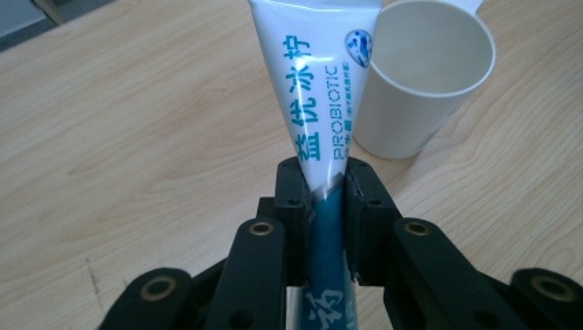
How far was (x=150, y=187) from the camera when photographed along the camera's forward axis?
9.94 inches

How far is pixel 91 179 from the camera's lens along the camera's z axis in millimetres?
258

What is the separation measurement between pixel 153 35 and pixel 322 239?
326mm

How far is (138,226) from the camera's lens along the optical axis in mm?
240

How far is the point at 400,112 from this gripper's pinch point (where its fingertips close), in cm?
9.8

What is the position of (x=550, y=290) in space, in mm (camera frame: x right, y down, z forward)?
(49, 24, 56)

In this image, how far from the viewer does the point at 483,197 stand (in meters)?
0.237

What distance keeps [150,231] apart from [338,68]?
21.4 cm

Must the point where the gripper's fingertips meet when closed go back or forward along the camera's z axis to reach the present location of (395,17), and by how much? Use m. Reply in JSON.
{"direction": "forward", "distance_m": 0.080}

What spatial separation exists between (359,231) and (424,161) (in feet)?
0.648

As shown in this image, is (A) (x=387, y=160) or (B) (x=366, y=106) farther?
(A) (x=387, y=160)

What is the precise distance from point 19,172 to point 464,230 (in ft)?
1.240

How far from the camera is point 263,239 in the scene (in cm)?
6.7

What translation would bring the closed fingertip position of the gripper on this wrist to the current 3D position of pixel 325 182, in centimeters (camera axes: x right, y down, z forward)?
(0.0, -0.2, -2.5)

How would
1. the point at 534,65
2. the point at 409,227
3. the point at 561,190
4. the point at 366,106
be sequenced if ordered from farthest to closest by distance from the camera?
the point at 534,65, the point at 561,190, the point at 366,106, the point at 409,227

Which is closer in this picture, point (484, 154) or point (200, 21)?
point (484, 154)

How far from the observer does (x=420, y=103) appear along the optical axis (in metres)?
0.169

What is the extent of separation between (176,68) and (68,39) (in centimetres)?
13.5

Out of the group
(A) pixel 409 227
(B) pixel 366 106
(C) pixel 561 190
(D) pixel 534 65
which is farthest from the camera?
(D) pixel 534 65

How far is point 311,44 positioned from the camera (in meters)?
0.085

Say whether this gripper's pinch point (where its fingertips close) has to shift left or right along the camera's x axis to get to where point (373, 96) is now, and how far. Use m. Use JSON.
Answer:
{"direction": "right", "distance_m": 0.042}

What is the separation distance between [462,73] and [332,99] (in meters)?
0.159

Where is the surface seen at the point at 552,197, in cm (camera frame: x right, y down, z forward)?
(20.6, 2.5, 23.4)

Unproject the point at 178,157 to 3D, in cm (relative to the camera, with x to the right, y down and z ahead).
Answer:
(-10.0, -0.7, 26.3)

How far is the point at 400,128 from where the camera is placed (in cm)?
19.9

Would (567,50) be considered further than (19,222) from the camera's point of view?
Yes

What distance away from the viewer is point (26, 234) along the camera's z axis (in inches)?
9.49
